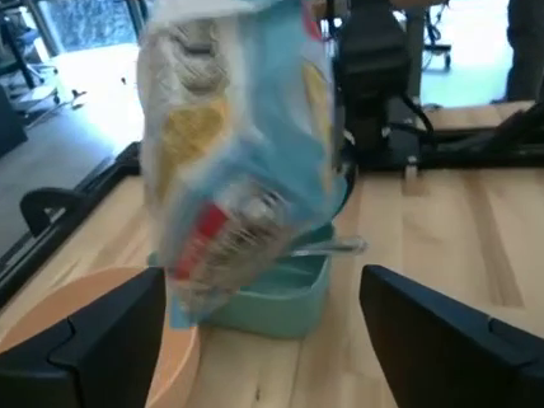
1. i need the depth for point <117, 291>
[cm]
around 8.5 cm
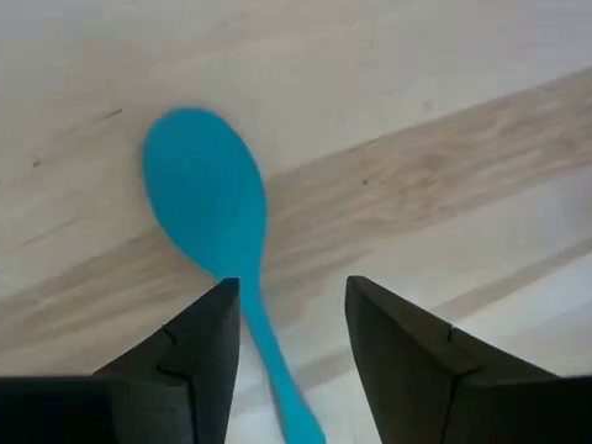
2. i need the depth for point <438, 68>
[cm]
around 16.5 cm
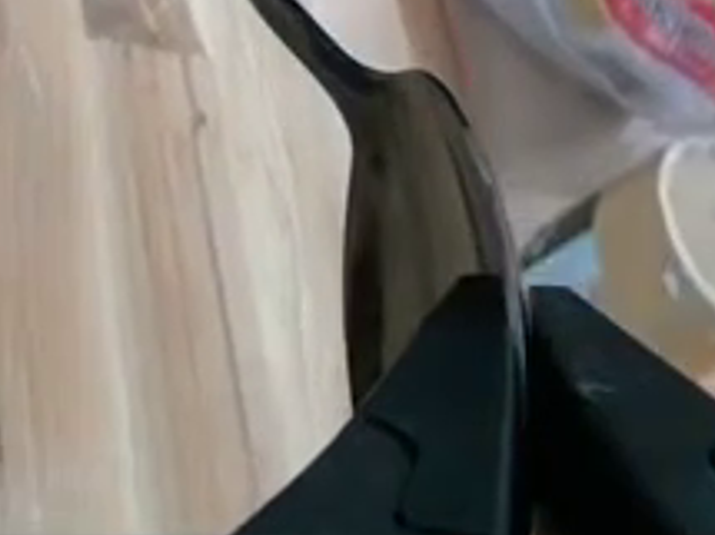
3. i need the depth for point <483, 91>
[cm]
around 42.5 cm
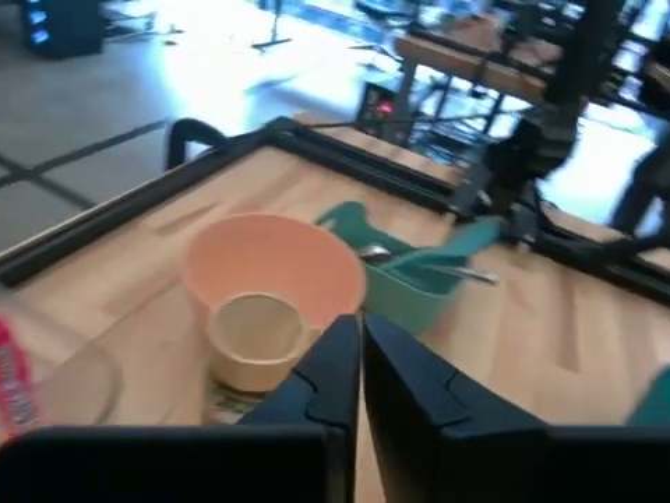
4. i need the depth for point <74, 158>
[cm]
around 213.6 cm
